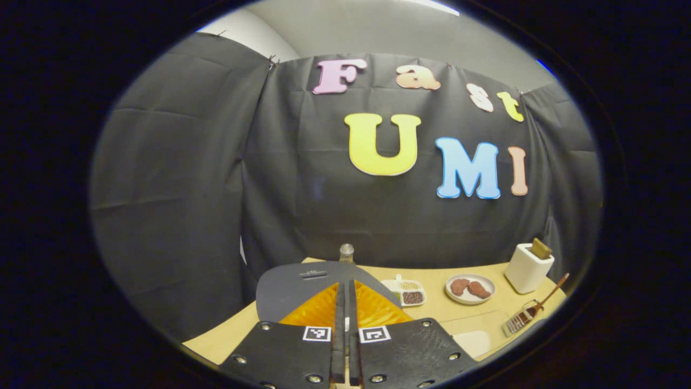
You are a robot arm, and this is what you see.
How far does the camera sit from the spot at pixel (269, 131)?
Roughly 85.0 cm.
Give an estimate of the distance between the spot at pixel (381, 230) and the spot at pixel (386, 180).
Roughly 27.3 cm.
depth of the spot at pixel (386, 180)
Roughly 76.3 cm.
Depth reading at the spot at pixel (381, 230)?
Roughly 79.4 cm.
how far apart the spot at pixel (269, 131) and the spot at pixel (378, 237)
Roughly 87.1 cm.
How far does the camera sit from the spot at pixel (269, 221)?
Roughly 85.5 cm.
